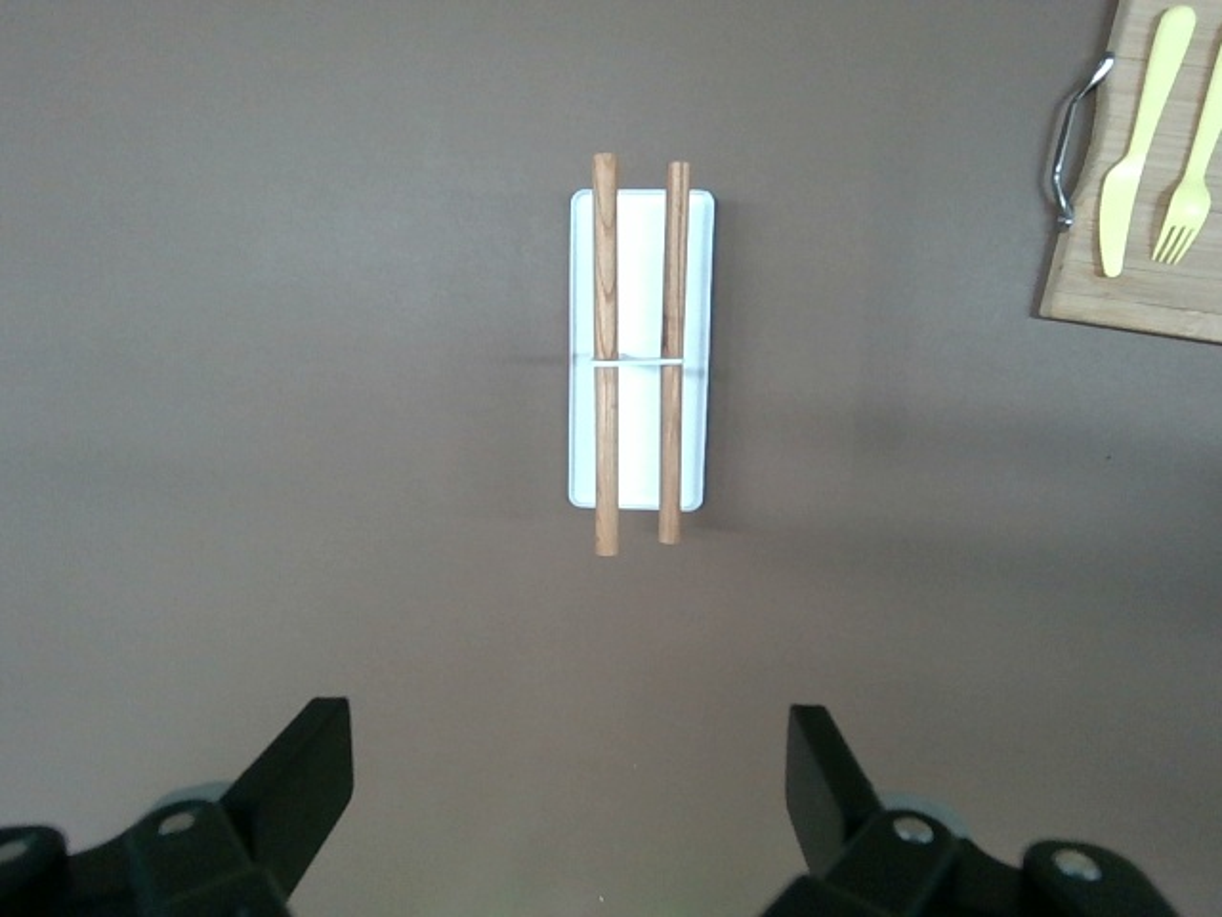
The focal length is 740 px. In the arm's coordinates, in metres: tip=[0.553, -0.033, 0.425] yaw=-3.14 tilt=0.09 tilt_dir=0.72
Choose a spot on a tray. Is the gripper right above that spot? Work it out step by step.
Tray: at (640, 342)
Spot straight below the gripper: (641, 466)
Error right in the picture ≈ 0.000 m
Error up in the picture ≈ 0.095 m
Picture right, in the arm's axes = (cos(yaw), sin(yaw)) = (cos(-3.14), sin(-3.14)) = (-1.000, -0.002)
Picture up, in the arm's axes = (-sin(yaw), cos(yaw)) = (0.002, -1.000)
Move = error right * picture right + error up * picture up = 0.000 * (-1.000, -0.002) + 0.095 * (0.002, -1.000) = (0.000, -0.095) m
Goal = tip + move = (0.553, -0.033) + (0.000, -0.095) = (0.553, -0.128) m
Distance to move = sqrt(0.000^2 + (-0.095)^2) = 0.095 m
Lined up (within 0.02 m)? 0.095 >= 0.02, so no
